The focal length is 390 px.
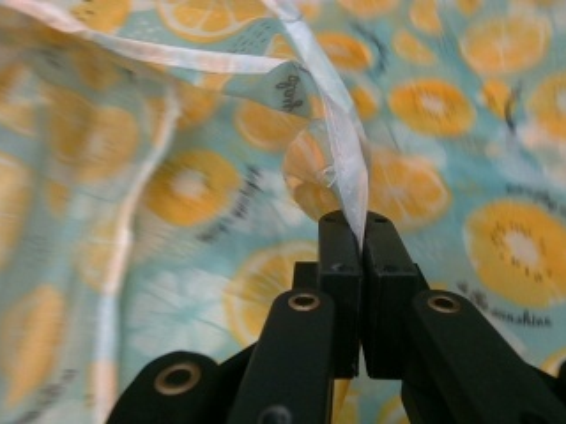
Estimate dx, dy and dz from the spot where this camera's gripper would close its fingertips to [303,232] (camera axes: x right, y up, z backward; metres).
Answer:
(-0.009, -0.002, -0.053)

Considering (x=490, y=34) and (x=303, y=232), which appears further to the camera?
(x=490, y=34)

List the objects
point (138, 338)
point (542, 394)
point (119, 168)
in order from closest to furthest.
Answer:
point (542, 394)
point (138, 338)
point (119, 168)

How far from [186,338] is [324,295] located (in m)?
0.093

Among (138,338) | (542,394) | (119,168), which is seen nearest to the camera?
(542,394)

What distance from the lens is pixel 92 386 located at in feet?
0.470

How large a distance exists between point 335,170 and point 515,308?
0.286ft

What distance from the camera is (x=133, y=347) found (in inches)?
5.85

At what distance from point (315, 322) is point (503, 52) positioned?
21.7 centimetres

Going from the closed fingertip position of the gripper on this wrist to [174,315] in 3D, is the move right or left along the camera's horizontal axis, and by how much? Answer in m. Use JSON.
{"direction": "left", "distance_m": 0.060}

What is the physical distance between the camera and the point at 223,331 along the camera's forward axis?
14.7 centimetres

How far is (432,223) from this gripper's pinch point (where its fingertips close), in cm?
6.6

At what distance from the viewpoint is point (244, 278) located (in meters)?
0.158

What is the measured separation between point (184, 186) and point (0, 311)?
89 mm

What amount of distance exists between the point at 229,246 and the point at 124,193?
6.1cm

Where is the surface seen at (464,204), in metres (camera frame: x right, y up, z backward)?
(0.079, 0.003, -0.162)

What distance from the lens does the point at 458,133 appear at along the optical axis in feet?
0.602

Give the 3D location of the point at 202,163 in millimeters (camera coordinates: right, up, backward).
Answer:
(-40, 24, -194)

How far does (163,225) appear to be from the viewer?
0.179m

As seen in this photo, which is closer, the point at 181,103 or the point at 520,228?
the point at 520,228

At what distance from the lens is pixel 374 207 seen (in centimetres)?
16.8

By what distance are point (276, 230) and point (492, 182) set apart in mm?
99

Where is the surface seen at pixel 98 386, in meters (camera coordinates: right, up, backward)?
(-0.066, -0.063, -0.143)

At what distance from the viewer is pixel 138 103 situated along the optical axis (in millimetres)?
209

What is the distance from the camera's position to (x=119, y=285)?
163mm

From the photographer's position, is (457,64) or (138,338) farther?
(457,64)

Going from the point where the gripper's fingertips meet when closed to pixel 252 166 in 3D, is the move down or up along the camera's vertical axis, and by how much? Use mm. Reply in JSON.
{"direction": "up", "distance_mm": 28}
